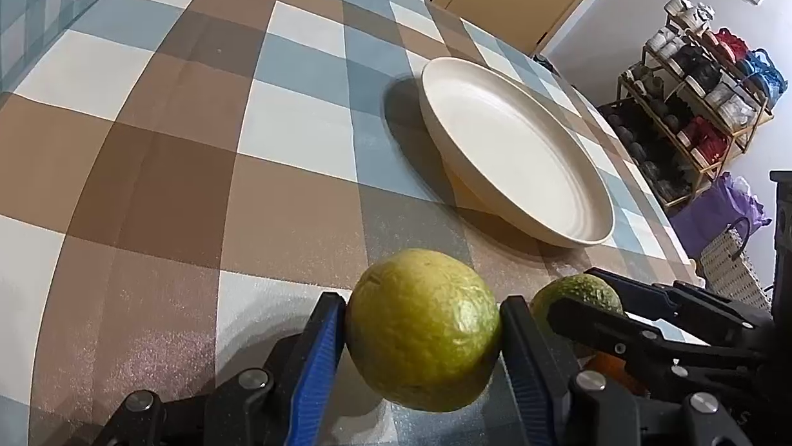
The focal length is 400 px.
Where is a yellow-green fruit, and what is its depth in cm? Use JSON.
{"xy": [423, 318], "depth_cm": 10.1}
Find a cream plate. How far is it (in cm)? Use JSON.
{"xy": [495, 134], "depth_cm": 33.5}
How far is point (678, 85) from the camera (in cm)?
154.3
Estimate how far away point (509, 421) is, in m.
0.16
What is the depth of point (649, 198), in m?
0.53
